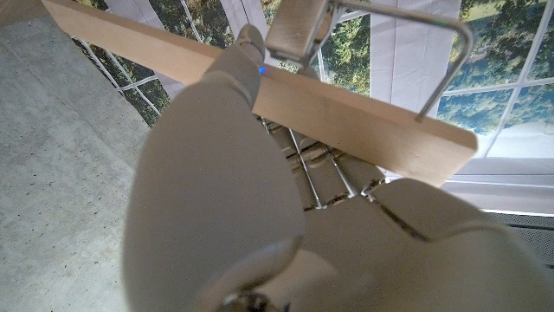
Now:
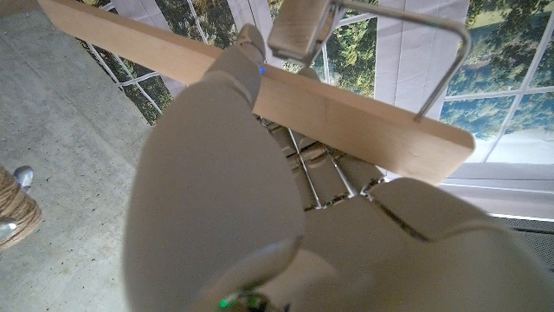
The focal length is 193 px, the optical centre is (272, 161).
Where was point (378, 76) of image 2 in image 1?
[374, 73]
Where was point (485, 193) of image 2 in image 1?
[486, 189]
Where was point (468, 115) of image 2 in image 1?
[466, 110]
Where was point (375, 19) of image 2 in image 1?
[368, 16]
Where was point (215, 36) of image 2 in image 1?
[210, 39]
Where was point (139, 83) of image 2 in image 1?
[139, 87]
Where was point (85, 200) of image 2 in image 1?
[87, 204]
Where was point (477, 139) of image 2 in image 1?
[477, 136]
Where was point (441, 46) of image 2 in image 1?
[435, 41]
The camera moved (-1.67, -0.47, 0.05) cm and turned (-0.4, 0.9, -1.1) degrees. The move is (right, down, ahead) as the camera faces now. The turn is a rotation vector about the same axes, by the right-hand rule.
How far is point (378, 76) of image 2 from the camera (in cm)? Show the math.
In image 1: (374, 73)
Lens distortion: small, but non-square pixels can throw off triangulation
Depth by eye ≈ 48.6 cm
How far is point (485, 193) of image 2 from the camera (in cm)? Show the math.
In image 1: (486, 189)
Lens distortion: small
With the camera's turn undone = (486, 189) rotated by (0.4, -0.9, 1.1) degrees = (479, 191)
Shift in x = 479 − 485 = -6 px, too small to triangulate
Depth by eye ≈ 60.4 cm
